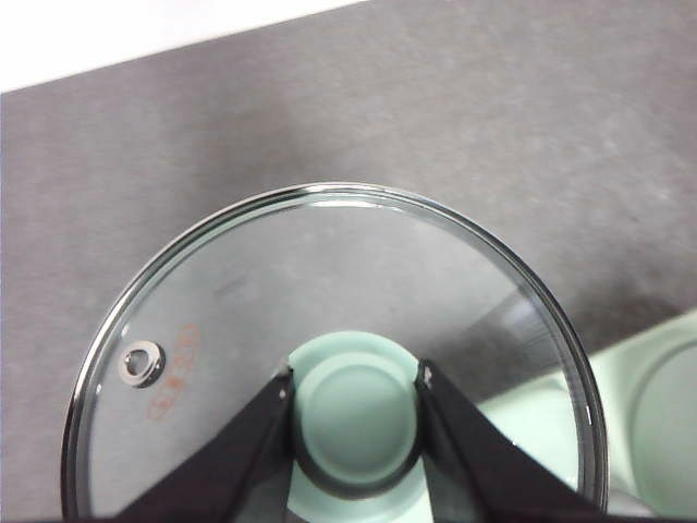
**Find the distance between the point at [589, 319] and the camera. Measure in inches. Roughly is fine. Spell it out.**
Fifteen inches.

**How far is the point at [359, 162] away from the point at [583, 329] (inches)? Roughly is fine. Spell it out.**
Nine inches.

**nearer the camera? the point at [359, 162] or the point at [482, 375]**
The point at [482, 375].

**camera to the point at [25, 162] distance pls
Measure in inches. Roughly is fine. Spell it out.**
Fifteen inches.

